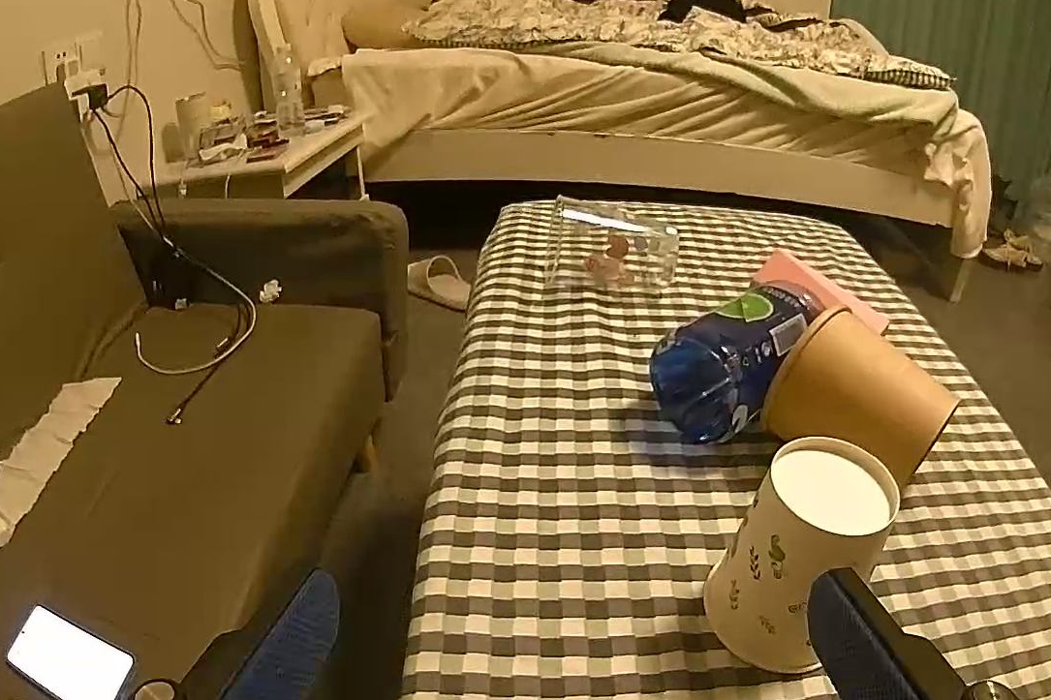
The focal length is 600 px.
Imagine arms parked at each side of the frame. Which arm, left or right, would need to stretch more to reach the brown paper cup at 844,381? Left
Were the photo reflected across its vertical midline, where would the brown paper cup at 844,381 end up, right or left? Left
